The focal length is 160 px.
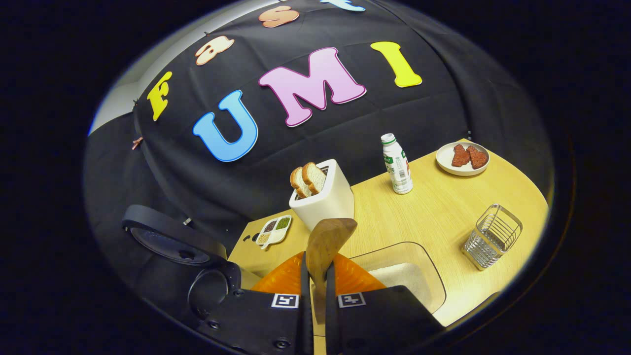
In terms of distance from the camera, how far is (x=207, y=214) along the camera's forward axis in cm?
72.7

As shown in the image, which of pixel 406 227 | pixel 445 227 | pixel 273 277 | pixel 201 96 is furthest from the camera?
pixel 201 96

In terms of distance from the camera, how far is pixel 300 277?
0.089 m

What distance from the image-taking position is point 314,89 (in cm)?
54.5

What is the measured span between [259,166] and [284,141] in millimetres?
182

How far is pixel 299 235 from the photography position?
50.5 cm

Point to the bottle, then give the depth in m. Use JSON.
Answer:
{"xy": [397, 165], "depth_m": 0.396}

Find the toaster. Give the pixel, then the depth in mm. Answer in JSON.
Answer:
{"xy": [323, 199], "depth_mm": 361}

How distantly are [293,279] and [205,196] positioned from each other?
843 millimetres

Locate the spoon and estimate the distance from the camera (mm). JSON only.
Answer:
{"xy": [327, 241], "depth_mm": 99}

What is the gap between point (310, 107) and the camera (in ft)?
1.918

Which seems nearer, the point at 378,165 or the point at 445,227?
the point at 445,227

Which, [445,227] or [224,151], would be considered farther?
[224,151]

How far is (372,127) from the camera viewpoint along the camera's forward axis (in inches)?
24.21

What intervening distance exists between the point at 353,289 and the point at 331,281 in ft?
0.055

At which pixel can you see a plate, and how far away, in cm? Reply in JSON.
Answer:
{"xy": [445, 159], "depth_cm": 43.9}

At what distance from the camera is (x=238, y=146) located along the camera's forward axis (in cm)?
64.8

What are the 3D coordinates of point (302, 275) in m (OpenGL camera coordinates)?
(-0.009, -0.074, -0.092)

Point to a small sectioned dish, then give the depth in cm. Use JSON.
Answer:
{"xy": [274, 230], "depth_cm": 56.5}

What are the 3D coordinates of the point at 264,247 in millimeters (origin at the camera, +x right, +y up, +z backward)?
(-183, -263, -491)

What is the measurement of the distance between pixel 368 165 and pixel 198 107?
0.915 m

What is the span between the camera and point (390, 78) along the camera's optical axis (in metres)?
0.493

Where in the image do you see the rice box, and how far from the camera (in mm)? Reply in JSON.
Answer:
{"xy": [408, 276], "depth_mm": 211}
